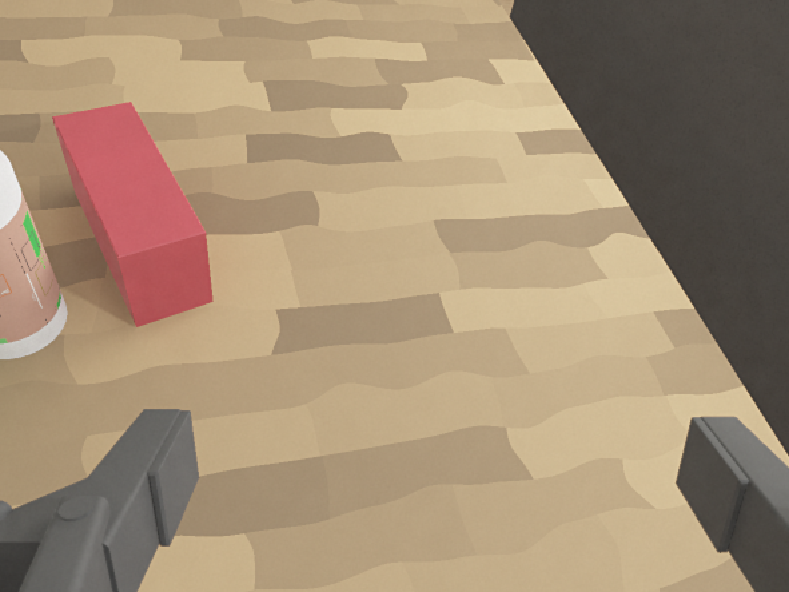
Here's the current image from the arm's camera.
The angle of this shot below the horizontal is 50°.
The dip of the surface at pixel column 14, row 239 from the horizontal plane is 90°.
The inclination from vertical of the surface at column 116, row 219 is 90°.
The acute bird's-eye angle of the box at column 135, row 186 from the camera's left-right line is 59°.
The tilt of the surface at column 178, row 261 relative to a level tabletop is 90°.
